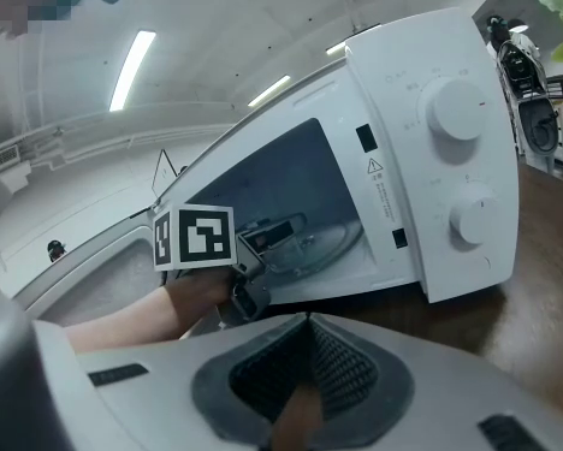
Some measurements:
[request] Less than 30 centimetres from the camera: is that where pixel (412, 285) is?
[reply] Yep
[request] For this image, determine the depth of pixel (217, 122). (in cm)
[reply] 425.0 centimetres
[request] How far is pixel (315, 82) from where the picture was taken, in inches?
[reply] 5.0 inches
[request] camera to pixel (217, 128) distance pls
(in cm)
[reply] 430.9 centimetres
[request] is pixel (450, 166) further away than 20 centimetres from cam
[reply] Nope
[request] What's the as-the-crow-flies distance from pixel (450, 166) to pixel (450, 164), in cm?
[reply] 0.2 centimetres
